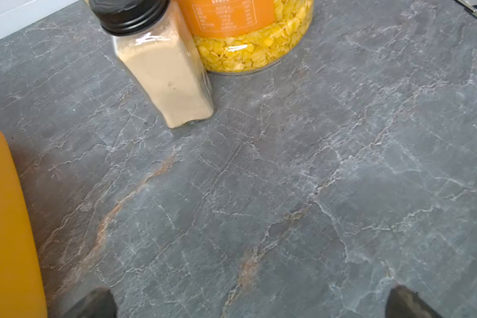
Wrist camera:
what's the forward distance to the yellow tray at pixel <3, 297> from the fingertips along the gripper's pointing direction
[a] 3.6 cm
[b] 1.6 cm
a
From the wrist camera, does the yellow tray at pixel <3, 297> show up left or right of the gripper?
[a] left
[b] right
a
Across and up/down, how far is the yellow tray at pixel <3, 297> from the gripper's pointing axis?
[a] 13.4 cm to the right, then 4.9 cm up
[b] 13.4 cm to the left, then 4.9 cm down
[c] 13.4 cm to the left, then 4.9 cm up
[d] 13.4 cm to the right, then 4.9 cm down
b
